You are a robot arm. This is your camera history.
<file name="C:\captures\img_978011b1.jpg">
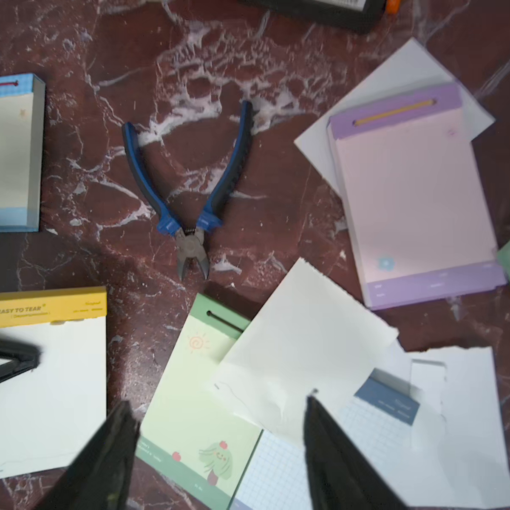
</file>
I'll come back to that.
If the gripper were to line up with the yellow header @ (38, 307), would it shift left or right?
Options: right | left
left
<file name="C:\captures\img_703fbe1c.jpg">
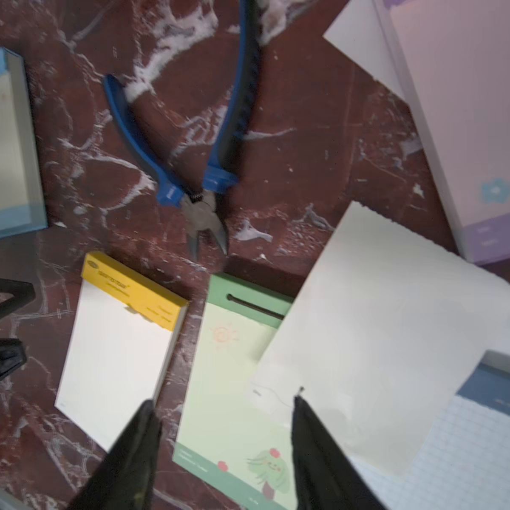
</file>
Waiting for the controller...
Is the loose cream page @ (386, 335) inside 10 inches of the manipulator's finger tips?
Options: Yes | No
Yes
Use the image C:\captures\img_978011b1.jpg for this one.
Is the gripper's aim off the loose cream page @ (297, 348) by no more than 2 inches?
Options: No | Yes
No
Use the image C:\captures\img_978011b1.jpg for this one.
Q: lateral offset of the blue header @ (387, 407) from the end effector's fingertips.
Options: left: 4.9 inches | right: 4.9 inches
right: 4.9 inches
